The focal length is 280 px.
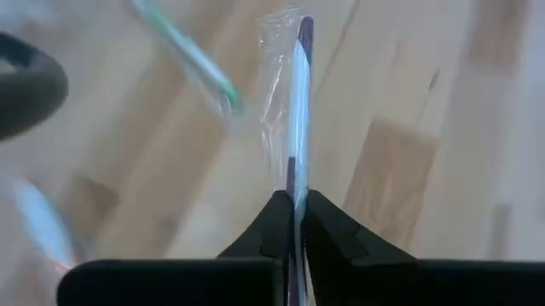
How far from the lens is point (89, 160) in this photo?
18.8 cm

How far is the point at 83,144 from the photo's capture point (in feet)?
0.627

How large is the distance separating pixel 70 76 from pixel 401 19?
0.264 meters

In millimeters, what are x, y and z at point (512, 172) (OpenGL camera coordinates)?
(157, -11, -180)

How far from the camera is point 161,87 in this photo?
204 mm

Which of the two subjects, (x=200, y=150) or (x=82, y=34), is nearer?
(x=200, y=150)

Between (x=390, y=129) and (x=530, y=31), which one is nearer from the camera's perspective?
(x=390, y=129)

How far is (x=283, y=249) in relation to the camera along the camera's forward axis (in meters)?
0.062

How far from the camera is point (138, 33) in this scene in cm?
22.0

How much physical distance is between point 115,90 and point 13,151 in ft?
0.261

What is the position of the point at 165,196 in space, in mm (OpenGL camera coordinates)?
(-71, -27, -179)

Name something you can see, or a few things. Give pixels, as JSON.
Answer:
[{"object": "clear plastic wrapper", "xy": [293, 127]}]

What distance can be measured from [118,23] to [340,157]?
207mm

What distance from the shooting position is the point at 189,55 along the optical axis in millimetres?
212

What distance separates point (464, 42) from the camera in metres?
0.214

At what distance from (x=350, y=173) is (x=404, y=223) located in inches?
1.76

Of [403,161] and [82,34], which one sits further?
[82,34]

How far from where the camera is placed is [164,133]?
0.193 m
